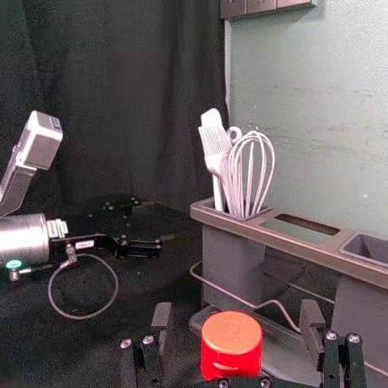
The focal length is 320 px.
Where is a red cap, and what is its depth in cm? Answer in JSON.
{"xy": [231, 343], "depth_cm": 14.0}
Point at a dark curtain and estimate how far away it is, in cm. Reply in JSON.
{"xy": [119, 97], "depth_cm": 81.9}
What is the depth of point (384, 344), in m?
0.241
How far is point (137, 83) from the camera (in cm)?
83.1
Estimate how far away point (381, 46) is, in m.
0.676
